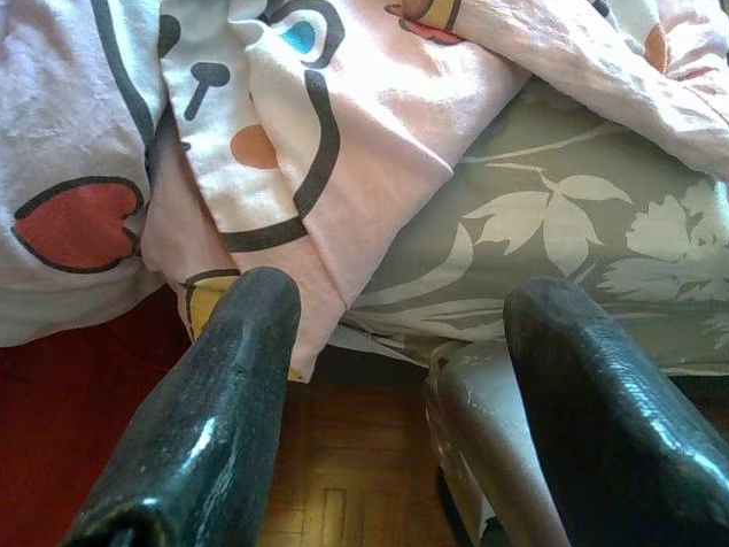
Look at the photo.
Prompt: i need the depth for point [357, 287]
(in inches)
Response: Roughly 9.7 inches

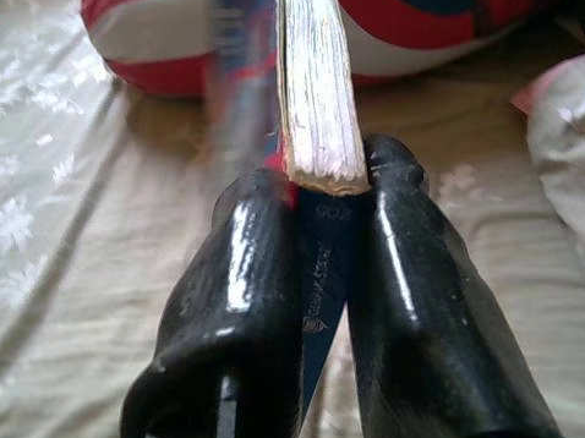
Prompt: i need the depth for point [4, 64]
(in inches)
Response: Roughly 34.2 inches

